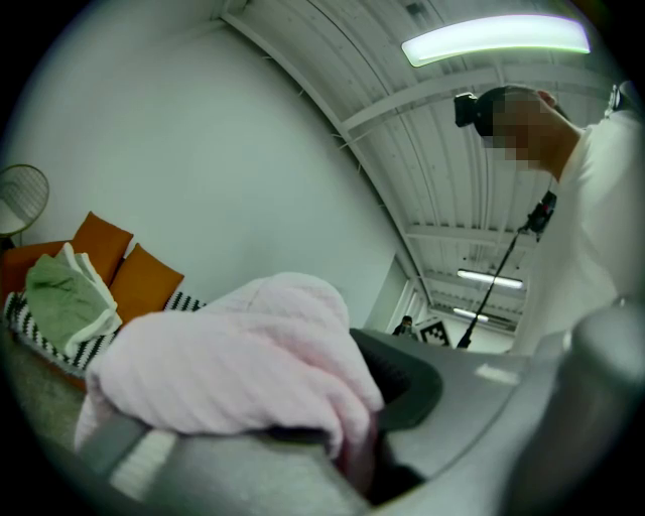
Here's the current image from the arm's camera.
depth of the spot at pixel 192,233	1.0m
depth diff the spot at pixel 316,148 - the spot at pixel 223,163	0.5m
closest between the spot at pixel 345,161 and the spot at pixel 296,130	the spot at pixel 296,130
